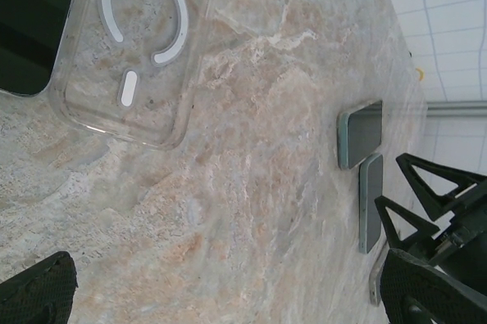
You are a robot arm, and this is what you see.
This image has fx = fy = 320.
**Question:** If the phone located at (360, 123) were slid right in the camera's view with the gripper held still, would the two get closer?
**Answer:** no

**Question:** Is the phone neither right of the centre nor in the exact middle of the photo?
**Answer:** no

